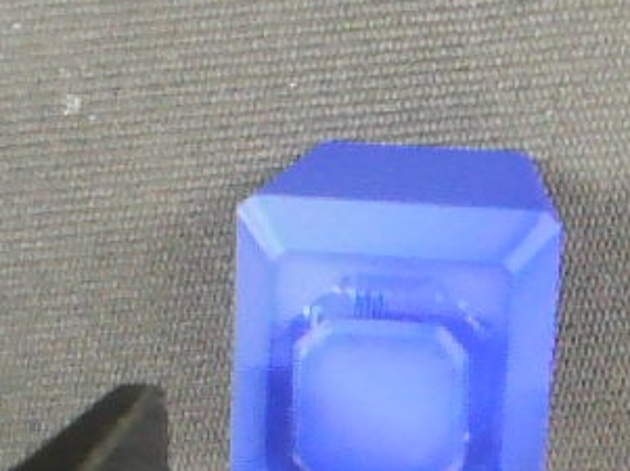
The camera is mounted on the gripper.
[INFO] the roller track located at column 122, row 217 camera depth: can't see any roller track
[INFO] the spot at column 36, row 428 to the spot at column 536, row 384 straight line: 13.6 cm
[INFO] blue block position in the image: column 396, row 361
